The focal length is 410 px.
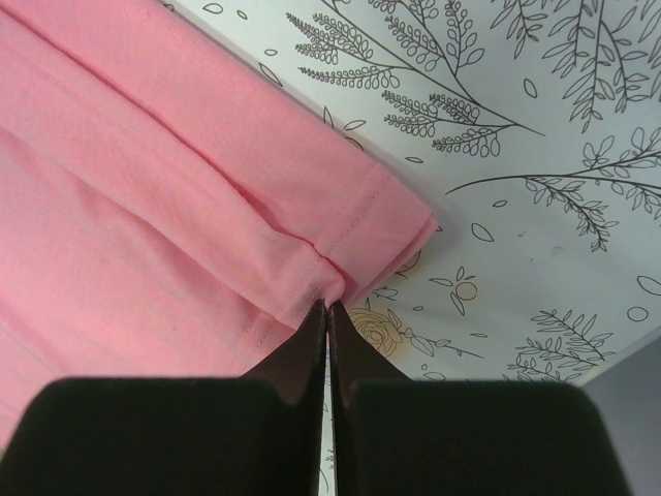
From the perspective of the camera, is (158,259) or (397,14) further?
(158,259)

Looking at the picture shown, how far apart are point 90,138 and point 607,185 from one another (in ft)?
0.56

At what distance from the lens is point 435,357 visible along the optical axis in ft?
0.53

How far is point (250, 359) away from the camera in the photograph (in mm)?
184

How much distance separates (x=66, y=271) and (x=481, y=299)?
7.26 inches

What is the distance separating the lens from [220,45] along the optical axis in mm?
121

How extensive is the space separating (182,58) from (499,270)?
0.12 m

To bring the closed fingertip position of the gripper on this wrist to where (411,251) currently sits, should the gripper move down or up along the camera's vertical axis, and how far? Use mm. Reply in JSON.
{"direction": "up", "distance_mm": 19}

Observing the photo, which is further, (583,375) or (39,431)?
(583,375)

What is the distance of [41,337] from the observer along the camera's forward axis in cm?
21.9

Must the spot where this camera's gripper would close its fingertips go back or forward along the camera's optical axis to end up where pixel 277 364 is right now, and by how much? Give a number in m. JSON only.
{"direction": "back", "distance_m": 0.064}

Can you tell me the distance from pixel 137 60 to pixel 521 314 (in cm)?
15.5

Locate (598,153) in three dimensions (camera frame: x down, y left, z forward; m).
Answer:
(-0.028, -0.075, 0.112)

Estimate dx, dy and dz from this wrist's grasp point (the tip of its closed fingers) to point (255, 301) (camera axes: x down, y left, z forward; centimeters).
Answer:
(0.0, 2.9, 1.4)

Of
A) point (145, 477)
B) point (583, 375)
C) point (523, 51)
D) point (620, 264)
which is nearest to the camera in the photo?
point (145, 477)

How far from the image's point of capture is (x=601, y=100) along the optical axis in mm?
106

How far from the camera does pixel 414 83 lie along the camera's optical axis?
0.11m

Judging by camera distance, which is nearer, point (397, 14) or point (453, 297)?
point (397, 14)

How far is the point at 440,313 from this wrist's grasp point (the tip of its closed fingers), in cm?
4.2

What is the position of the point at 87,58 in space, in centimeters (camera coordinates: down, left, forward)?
(-6.5, 8.1, 13.4)

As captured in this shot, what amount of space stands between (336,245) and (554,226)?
0.07m

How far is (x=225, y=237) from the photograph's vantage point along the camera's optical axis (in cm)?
15.2

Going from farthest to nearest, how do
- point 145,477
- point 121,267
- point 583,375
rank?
point 121,267
point 583,375
point 145,477

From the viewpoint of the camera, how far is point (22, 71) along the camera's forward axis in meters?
0.14

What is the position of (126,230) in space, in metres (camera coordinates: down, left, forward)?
(-0.009, 0.084, 0.166)

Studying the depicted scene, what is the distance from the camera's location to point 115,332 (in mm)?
202

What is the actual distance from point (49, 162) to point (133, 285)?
0.198 ft
